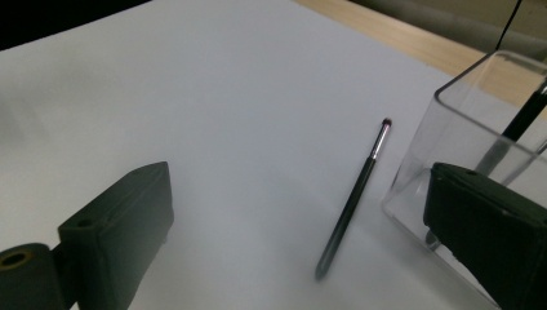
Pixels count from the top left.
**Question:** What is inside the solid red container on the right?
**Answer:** The container is clear, not red.

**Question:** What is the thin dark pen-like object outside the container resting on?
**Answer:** A white surface

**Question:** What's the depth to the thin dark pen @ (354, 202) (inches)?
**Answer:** 7.9 inches.

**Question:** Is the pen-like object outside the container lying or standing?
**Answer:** Lying

